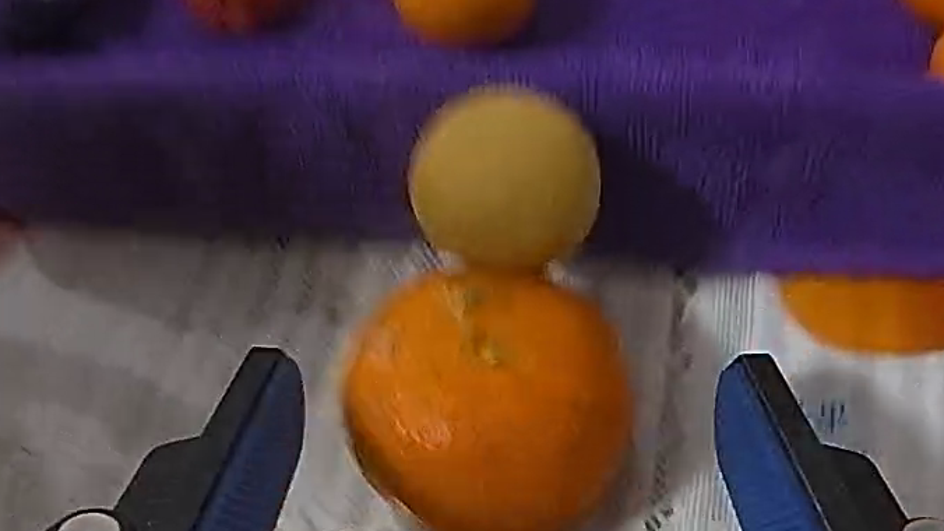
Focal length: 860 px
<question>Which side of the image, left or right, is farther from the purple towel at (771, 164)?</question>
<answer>left</answer>
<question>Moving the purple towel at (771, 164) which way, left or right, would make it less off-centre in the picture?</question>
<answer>left</answer>
